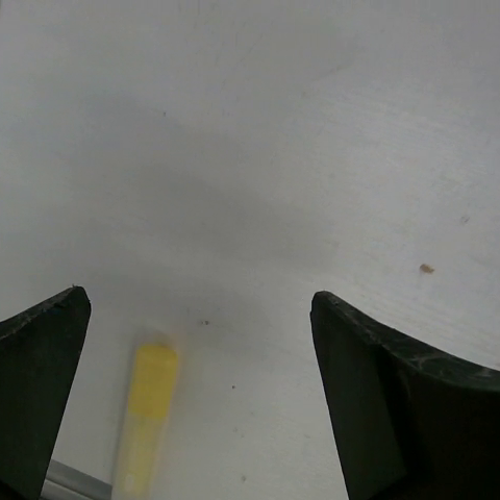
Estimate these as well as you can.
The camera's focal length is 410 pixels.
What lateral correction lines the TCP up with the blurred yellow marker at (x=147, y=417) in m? Left: 0.030 m.
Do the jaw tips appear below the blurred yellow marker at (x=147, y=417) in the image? No.
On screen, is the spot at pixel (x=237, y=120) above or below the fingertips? Above.
